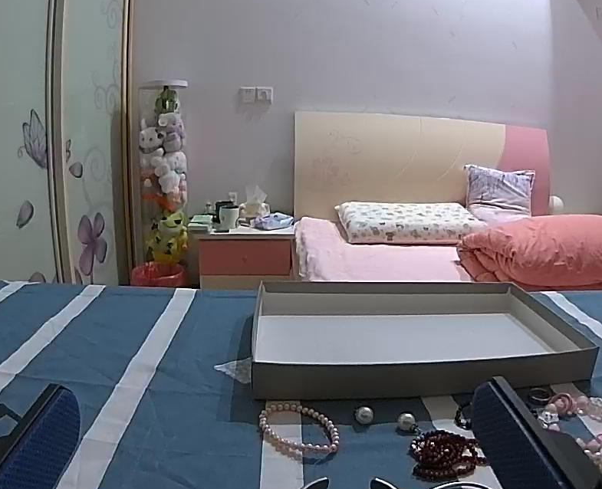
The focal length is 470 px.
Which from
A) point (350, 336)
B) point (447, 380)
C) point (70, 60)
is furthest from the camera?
point (70, 60)

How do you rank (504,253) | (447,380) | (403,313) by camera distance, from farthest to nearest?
(504,253) → (403,313) → (447,380)

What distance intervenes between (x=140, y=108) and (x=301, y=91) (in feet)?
2.68

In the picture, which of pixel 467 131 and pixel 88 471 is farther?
pixel 467 131

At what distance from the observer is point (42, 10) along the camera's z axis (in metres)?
1.30

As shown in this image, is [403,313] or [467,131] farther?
[467,131]

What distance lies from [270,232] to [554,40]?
204.8 centimetres

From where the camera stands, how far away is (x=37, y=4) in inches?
49.42

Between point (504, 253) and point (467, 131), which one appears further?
point (467, 131)

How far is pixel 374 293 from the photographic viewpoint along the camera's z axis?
1.815 feet

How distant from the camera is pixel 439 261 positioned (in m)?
1.80

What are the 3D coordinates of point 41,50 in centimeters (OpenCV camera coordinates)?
(-87.4, -66.6, 133.9)

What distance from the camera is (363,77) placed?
2.35 metres

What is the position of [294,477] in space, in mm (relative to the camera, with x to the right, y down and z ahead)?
(-3, 147, 273)

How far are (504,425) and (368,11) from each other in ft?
8.35

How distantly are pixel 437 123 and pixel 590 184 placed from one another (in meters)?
1.15

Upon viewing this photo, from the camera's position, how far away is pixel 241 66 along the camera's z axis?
2.30 m

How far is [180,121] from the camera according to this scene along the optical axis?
2.19 m

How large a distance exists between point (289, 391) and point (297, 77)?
7.213 feet

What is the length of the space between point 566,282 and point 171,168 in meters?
1.75

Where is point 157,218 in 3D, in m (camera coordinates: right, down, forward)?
(-0.706, -0.128, 2.261)

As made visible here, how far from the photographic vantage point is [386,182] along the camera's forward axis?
2401 millimetres

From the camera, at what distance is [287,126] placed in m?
2.38
